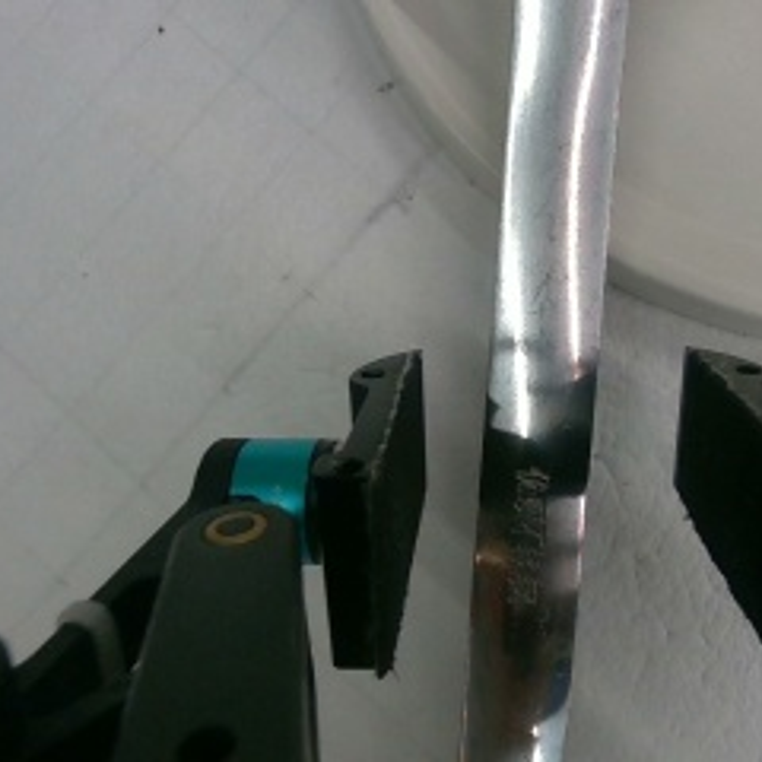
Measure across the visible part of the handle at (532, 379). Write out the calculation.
Actual size ≈ 1.4 cm
Edge pixels: (489, 376), (596, 385)
Size in the image = √((596 - 489)² + (385 - 376)²) = 107 px
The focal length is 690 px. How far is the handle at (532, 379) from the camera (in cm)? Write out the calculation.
Distance from the camera = focal length · actual size / size in the image = 690 · 1.4 / 107 = 9.0 cm
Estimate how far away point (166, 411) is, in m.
0.130
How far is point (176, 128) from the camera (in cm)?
13.4
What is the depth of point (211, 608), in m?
0.058
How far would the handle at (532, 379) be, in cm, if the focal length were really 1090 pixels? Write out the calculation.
Distance from the camera = focal length · actual size / size in the image = 1090 · 1.4 / 107 = 14.3 cm
